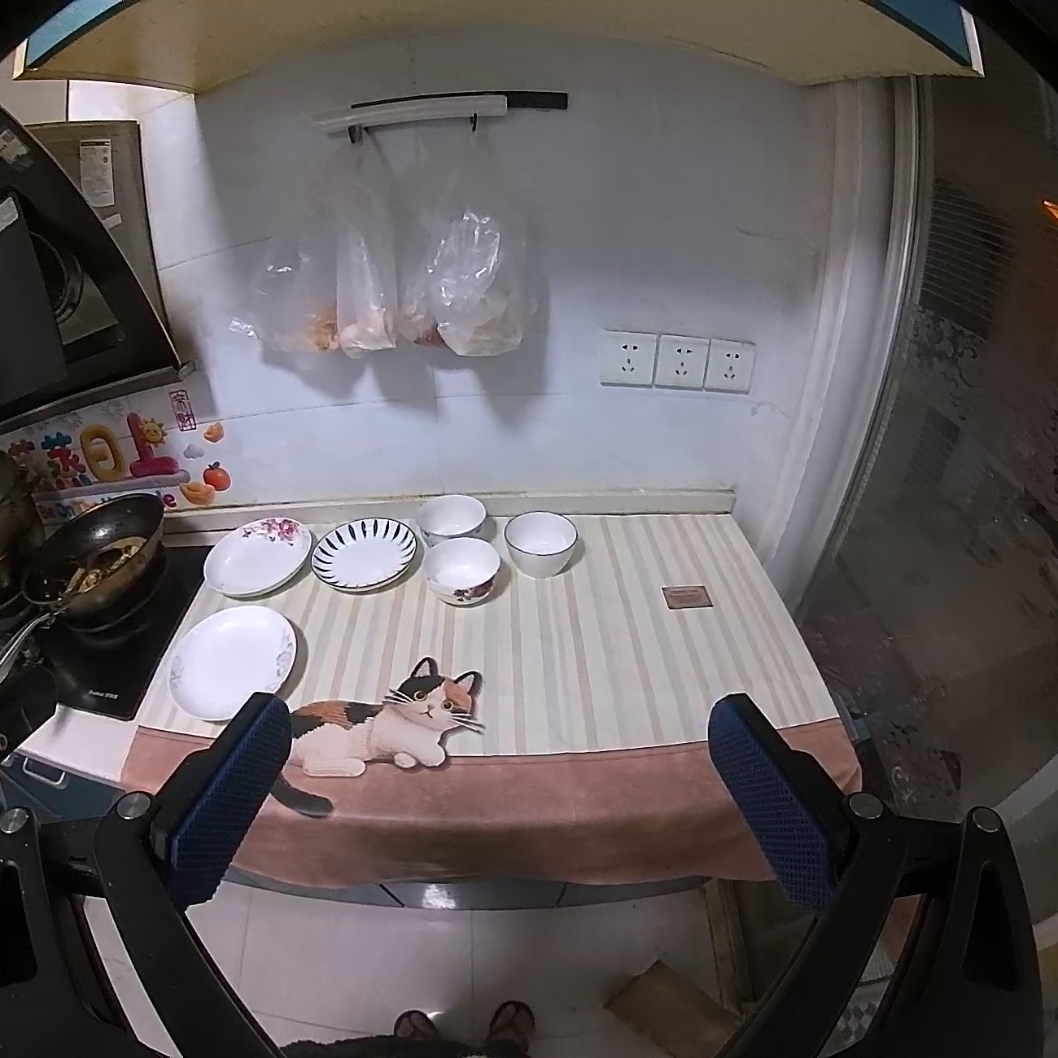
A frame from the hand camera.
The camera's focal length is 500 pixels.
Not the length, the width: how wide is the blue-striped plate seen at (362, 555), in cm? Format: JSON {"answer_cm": 19.0}
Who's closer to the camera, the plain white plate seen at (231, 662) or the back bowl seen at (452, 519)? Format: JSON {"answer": "plain white plate"}
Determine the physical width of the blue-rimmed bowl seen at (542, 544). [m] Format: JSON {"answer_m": 0.112}
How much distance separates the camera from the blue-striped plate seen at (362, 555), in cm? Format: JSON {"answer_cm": 85.4}
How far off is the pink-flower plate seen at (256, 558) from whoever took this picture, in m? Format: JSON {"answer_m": 0.851}
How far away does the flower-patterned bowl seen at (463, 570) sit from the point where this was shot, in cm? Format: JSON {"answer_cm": 78.8}
